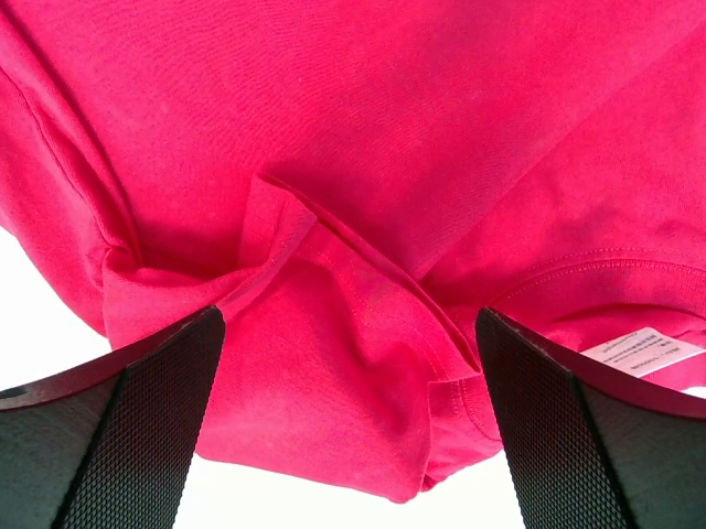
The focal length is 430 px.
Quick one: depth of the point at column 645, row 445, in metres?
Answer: 0.063 metres.
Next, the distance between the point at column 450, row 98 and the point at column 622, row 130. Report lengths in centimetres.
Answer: 7.1 centimetres.
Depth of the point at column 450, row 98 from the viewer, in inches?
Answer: 6.5 inches.
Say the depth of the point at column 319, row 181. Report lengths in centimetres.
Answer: 17.8 centimetres.
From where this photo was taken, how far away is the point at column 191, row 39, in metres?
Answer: 0.156 metres.
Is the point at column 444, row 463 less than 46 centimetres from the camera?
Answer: Yes.
